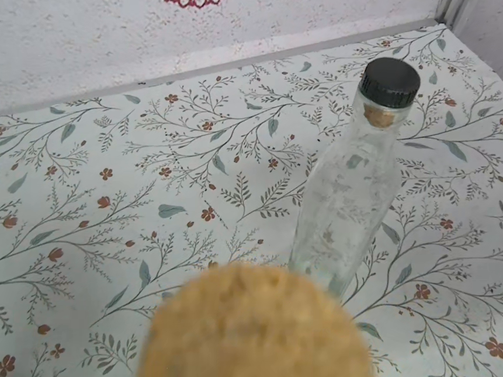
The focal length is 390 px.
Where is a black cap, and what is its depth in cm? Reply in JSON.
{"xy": [389, 84], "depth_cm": 21.0}
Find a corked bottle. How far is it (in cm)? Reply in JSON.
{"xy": [354, 178], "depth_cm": 26.0}
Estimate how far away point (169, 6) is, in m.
0.566
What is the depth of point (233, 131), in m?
0.540
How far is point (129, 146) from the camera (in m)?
0.520
